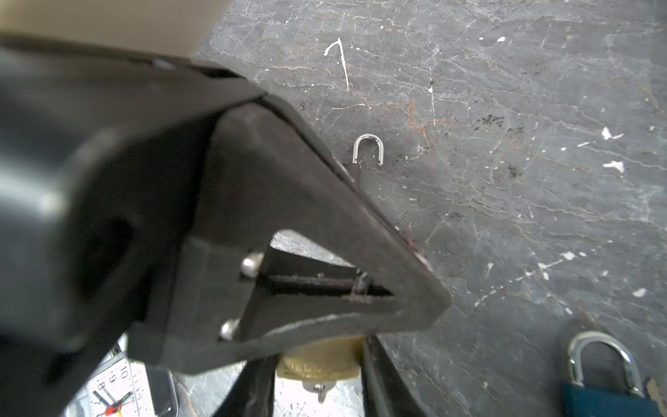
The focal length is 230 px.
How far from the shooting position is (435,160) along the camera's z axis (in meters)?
0.193

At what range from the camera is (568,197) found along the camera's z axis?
0.165 meters

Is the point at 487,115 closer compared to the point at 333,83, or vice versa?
the point at 487,115

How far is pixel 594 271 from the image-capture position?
0.491 feet

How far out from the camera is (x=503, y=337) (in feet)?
0.490

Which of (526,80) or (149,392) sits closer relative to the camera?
(149,392)

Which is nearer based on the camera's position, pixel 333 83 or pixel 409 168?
pixel 409 168

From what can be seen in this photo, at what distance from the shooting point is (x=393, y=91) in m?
0.222

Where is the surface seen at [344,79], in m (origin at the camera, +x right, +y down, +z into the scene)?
(0.026, -0.124, 0.238)

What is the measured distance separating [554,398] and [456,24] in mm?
287

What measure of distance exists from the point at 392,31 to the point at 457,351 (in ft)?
0.907

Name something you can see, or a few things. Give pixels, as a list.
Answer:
- brass padlock (313, 367)

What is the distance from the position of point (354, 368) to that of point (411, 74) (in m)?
0.236

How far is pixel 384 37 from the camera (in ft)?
0.798

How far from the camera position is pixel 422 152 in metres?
0.198

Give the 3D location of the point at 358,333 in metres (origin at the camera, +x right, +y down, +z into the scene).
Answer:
(0.013, 0.037, 0.074)

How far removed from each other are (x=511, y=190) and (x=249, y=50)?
0.302 m

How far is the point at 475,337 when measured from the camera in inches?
6.00
